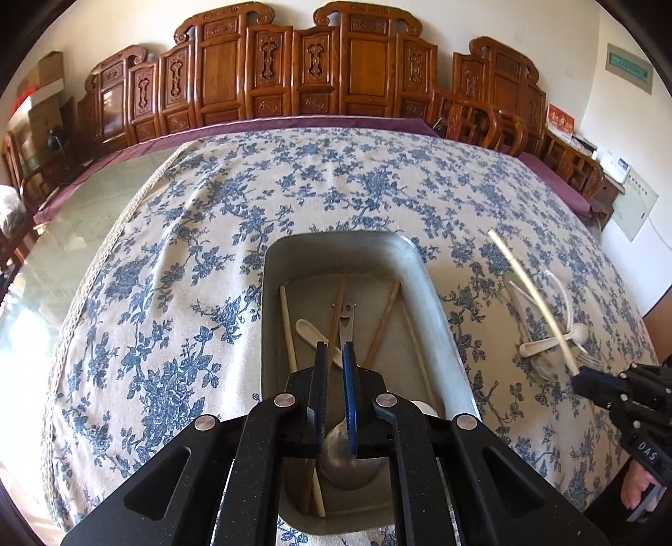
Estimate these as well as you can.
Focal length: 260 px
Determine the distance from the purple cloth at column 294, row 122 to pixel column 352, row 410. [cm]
114.1 centimeters
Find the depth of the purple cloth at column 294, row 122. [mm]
931 millimeters
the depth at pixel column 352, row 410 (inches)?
3.1 inches
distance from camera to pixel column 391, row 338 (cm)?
21.3 centimeters
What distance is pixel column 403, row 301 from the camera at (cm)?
23.7 centimeters
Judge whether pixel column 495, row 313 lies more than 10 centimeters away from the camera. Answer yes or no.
yes
